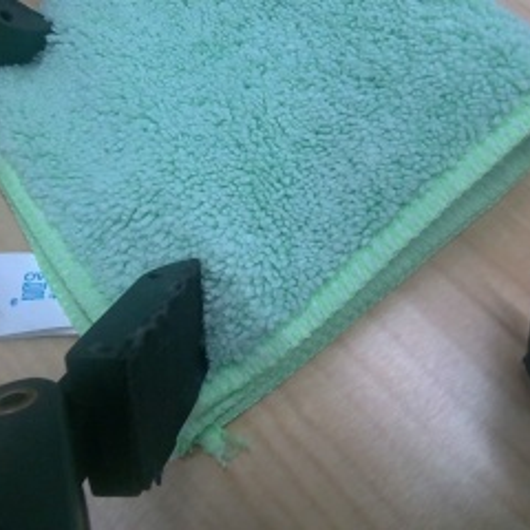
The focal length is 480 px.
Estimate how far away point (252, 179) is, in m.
0.098
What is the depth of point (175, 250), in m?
0.094
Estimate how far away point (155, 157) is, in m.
0.103
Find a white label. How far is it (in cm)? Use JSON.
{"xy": [20, 297], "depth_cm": 11.2}
